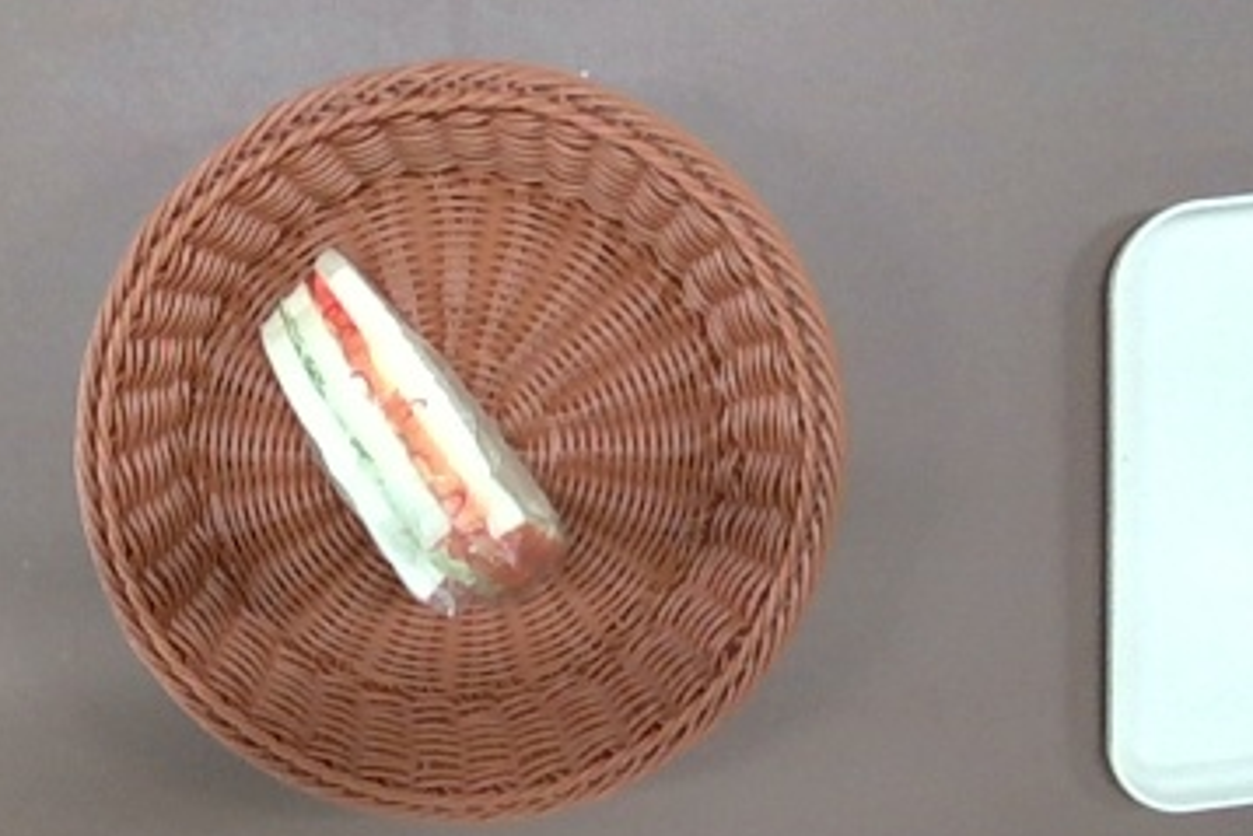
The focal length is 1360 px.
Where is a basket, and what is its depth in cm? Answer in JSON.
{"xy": [715, 411], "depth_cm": 55.7}
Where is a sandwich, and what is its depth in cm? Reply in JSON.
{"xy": [407, 442], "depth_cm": 47.4}
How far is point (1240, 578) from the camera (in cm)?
58.6
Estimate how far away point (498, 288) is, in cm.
54.7
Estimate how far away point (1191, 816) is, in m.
0.615
